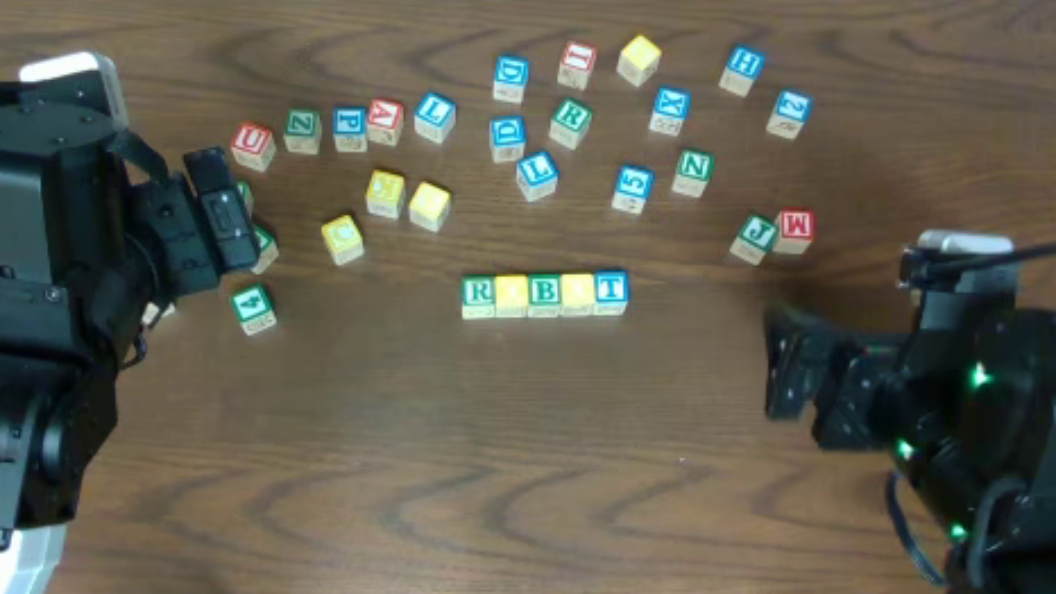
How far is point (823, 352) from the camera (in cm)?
57.5
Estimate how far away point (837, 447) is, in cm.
58.7
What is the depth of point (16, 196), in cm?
39.5
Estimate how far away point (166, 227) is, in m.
0.538
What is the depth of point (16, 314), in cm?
42.2
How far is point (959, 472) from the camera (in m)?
0.502
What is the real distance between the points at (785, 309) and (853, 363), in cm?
7.6
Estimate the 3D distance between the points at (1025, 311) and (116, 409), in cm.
41.0
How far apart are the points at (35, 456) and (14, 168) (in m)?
0.109
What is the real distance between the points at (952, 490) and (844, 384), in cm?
8.4
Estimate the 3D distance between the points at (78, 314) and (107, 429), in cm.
5.1
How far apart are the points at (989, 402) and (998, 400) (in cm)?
0.5
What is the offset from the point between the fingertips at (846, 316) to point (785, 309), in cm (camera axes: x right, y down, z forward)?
-5.0, -0.3, -3.6
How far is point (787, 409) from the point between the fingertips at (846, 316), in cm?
9.7
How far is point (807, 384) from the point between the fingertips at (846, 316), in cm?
9.7
